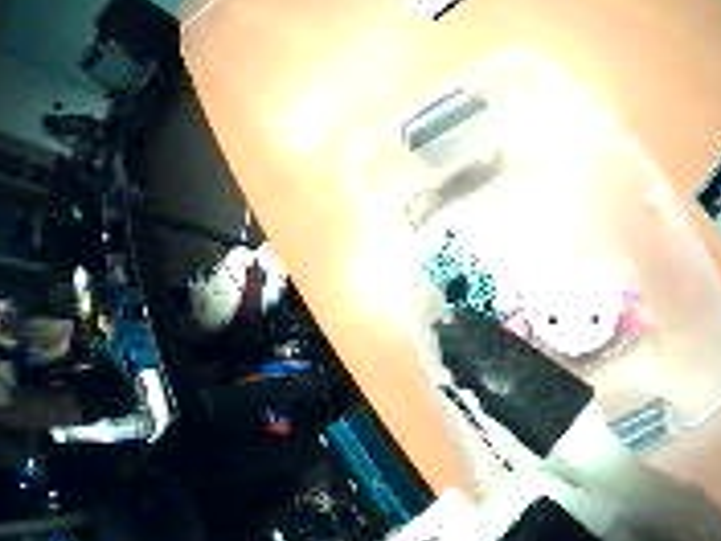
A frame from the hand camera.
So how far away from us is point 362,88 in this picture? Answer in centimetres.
64.9 cm.

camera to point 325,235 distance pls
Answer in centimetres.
61.2 cm.

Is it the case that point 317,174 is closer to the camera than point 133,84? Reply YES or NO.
YES.

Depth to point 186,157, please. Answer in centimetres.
270.5 cm.

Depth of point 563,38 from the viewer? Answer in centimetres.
44.6 cm.

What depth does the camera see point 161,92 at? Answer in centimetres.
362.1 cm.

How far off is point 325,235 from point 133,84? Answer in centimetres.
464.1 cm.

